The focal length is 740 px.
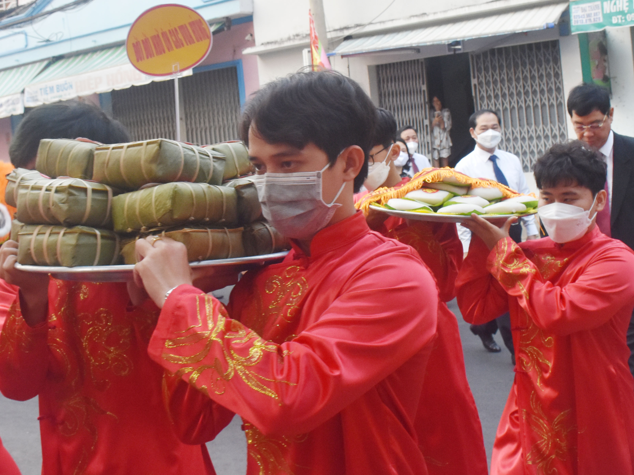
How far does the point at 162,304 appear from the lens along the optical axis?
1.42m

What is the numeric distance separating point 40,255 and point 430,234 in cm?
192

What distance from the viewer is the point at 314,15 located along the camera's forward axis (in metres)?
11.6

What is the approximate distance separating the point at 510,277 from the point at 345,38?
10199 mm

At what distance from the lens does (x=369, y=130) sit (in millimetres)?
1677

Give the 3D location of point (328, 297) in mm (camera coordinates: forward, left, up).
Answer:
(1567, -25, -128)

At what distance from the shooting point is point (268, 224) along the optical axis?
1819 millimetres

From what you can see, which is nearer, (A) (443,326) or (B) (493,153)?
(A) (443,326)

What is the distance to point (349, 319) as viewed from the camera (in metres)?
1.42

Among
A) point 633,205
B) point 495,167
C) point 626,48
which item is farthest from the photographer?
point 626,48

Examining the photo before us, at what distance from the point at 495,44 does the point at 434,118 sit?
1721 millimetres

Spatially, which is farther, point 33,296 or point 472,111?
point 472,111

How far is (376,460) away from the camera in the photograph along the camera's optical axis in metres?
1.54

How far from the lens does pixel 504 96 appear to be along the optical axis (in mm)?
11167

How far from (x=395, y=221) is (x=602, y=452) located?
1274mm

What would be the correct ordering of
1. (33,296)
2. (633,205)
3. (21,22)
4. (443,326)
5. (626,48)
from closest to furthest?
(33,296) → (443,326) → (633,205) → (626,48) → (21,22)

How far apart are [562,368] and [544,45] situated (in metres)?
8.64

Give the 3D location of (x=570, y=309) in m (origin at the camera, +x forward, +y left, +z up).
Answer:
(2.68, -0.92, -0.26)

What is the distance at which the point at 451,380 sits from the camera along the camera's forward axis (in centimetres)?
276

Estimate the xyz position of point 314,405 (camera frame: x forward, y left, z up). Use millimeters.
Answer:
(1355, 5, -307)

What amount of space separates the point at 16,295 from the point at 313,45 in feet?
28.6

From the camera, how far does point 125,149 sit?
165 centimetres

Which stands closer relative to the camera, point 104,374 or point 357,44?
point 104,374
